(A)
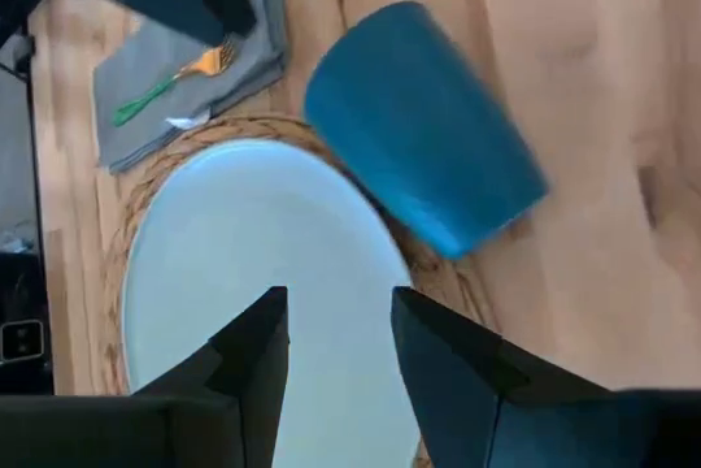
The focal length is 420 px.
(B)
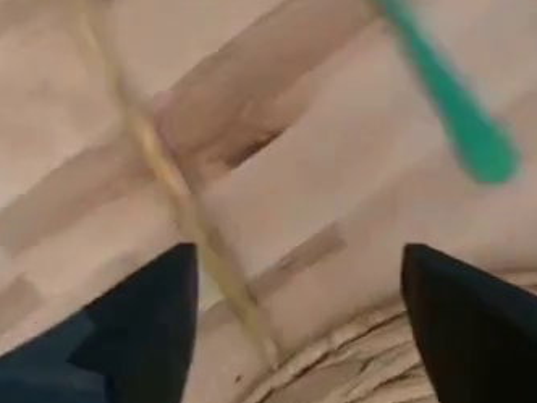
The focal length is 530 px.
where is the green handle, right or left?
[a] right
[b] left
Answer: a
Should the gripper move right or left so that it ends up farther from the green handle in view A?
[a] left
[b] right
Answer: b
